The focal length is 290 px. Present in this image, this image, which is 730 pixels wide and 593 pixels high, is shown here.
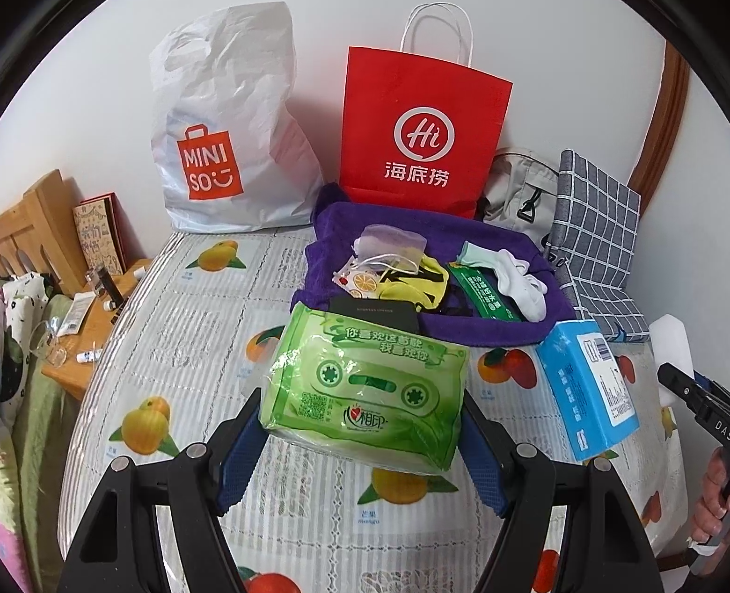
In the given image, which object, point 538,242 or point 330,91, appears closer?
point 330,91

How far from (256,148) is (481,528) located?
446 millimetres

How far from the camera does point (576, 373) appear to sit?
23.9 cm

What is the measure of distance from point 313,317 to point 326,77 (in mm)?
462

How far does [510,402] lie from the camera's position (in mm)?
265

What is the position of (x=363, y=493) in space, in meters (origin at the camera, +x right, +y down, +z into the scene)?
(-0.001, 0.160, 0.194)

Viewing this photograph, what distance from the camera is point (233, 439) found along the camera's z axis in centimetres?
7.4

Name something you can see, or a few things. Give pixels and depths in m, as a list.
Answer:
- orange logo (225, 133): 0.259 m
- blue-and-white tissue pack (590, 391): 0.217 m
- fruit-print plastic tablecloth (178, 321): 0.284 m
- purple terry towel (490, 333): 0.290 m

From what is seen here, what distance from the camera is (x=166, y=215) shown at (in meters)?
0.535

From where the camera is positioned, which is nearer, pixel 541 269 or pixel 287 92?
pixel 287 92

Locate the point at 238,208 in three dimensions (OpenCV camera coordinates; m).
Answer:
(-0.166, -0.119, 0.344)

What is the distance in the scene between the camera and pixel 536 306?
31.8 centimetres

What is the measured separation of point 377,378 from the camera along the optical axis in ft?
0.323

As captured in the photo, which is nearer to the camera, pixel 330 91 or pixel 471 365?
pixel 471 365

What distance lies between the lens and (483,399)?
26.7cm

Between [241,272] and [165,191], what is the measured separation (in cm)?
18.2

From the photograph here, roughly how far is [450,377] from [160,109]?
41.0 centimetres

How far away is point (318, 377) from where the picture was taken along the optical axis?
9.8 centimetres
